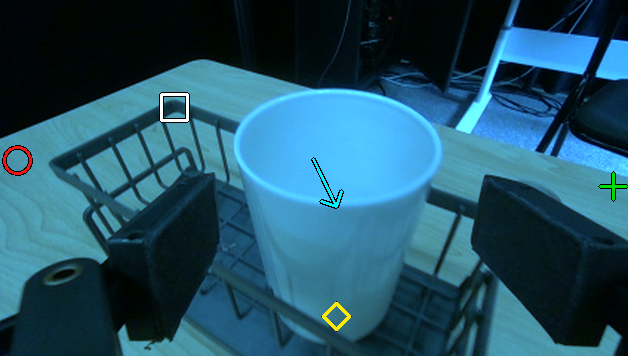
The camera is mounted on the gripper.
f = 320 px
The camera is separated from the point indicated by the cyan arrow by 92 millimetres.
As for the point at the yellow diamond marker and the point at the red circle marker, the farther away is the point at the red circle marker.
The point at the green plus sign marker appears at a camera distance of 314 millimetres.
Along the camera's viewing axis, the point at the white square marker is 237 millimetres out.
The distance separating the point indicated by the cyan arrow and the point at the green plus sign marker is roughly 364 millimetres.
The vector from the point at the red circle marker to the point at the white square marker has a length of 258 millimetres.
